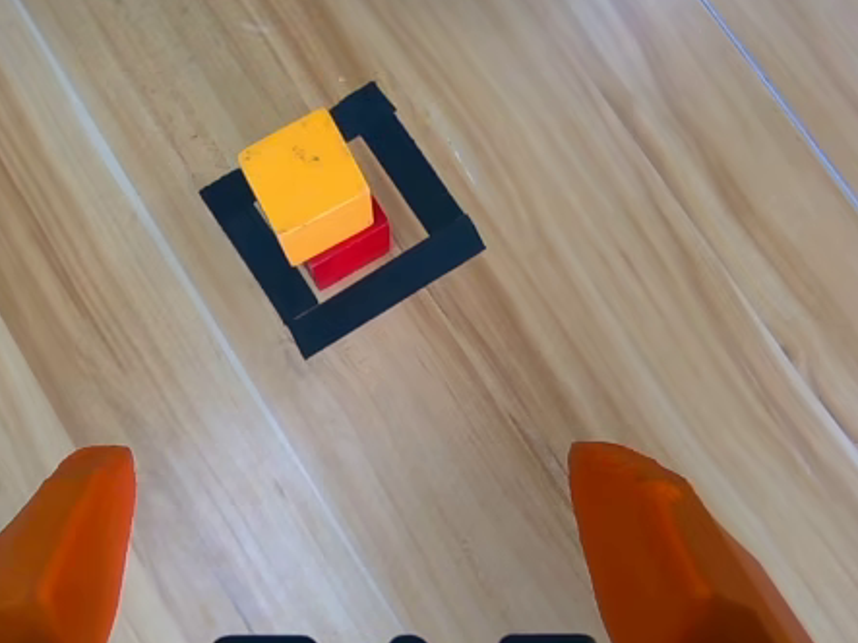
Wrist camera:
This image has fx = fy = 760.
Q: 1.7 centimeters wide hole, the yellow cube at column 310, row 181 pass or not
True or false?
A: false
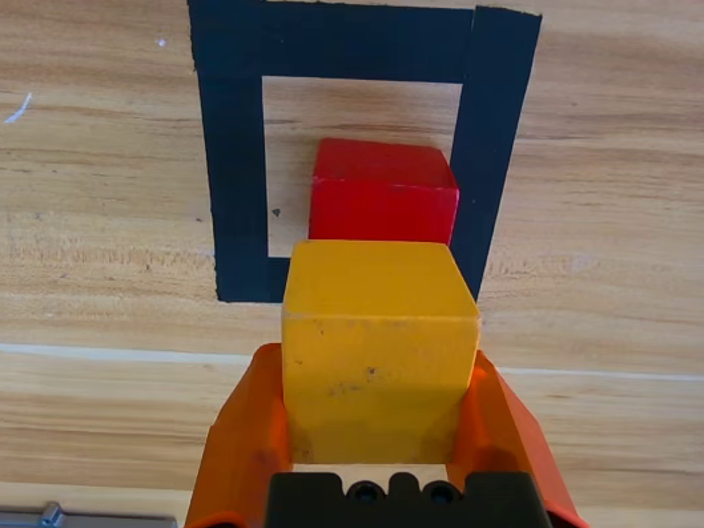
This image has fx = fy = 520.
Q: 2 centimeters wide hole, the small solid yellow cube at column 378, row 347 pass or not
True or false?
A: false
